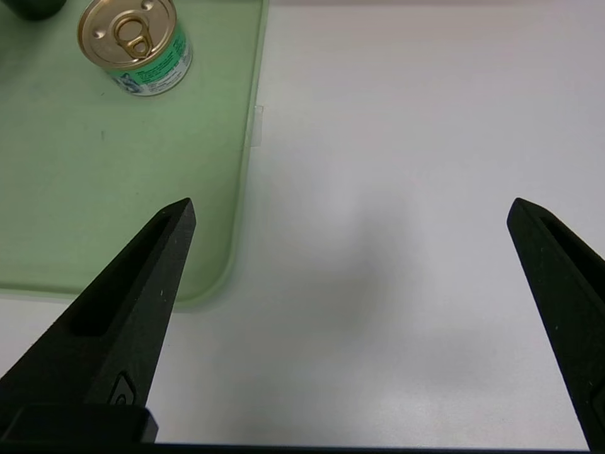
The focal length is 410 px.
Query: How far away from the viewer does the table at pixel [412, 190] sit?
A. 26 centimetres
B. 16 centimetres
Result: A.
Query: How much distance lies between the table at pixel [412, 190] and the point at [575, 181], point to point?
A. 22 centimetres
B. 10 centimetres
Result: B.
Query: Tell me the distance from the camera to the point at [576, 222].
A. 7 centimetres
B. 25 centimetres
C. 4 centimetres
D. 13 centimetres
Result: B.
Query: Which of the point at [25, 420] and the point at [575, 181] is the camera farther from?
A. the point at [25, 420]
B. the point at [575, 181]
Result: B.
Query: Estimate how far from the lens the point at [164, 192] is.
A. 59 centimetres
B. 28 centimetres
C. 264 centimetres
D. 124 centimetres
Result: B.
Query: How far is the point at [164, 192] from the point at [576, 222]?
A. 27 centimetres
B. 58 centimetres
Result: A.
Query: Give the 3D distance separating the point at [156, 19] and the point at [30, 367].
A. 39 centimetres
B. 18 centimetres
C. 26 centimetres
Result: C.
